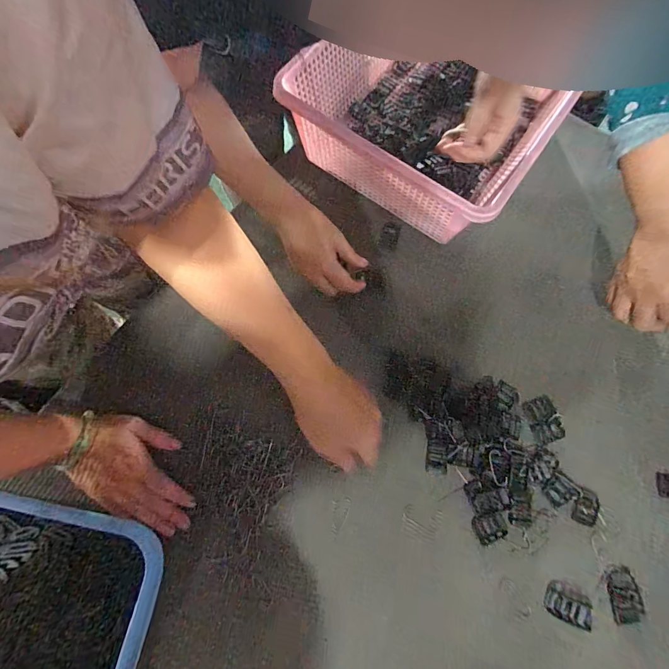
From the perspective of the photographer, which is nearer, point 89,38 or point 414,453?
point 89,38

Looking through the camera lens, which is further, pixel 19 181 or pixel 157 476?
pixel 157 476

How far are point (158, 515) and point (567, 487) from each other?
0.47 metres

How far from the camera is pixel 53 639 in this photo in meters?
0.39

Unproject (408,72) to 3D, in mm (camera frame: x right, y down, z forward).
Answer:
(121, -428, 612)

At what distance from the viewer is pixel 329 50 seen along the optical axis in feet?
1.59

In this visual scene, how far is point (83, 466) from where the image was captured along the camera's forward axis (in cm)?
41.4

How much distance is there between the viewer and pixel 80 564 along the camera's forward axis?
0.40m

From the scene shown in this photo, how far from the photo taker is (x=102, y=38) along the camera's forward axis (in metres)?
0.15

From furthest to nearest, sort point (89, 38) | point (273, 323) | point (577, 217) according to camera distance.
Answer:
1. point (577, 217)
2. point (273, 323)
3. point (89, 38)

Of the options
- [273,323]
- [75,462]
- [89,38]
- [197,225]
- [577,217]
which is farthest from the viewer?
[577,217]

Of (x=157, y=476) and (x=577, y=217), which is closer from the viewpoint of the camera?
(x=157, y=476)

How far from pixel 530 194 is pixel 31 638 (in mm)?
826

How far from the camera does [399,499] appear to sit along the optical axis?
0.44 m

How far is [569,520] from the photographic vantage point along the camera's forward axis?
1.412 feet

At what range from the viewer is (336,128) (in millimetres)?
426

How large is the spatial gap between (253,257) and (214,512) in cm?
29.2

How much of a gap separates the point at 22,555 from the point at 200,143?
46.3 centimetres

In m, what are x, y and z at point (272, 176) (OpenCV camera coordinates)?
(-0.072, -0.183, 0.431)

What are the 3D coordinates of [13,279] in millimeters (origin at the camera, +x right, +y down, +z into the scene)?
(-178, -31, 207)

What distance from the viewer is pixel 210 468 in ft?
1.43

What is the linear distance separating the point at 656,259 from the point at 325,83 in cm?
46.5

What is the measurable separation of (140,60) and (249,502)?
16.16 inches
